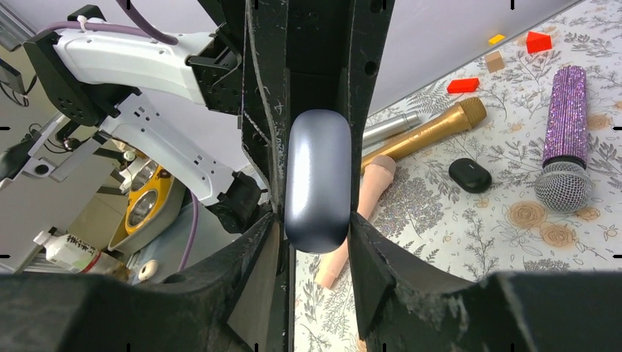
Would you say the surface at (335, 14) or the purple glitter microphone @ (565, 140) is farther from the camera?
Of the surface at (335, 14) and the purple glitter microphone @ (565, 140), the more remote from the camera is the purple glitter microphone @ (565, 140).
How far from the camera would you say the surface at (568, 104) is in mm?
Judging by eye, the surface at (568, 104) is 397 mm from the camera.
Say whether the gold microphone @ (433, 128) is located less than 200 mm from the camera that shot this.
No
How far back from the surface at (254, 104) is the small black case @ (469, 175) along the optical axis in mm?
Subtracting the depth of the surface at (254, 104) from that of the small black case @ (469, 175) gives 223 mm.
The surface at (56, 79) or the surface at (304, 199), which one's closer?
Between the surface at (304, 199) and the surface at (56, 79), the lens is nearest to the surface at (304, 199).
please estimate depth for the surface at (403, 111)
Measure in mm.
The camera sees the surface at (403, 111) at a depth of 653 mm.
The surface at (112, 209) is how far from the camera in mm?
In camera coordinates, the surface at (112, 209) has a depth of 2537 mm.
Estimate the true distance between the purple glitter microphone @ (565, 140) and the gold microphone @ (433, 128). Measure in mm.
distance from the purple glitter microphone @ (565, 140) to the gold microphone @ (433, 128) is roughly 186 mm
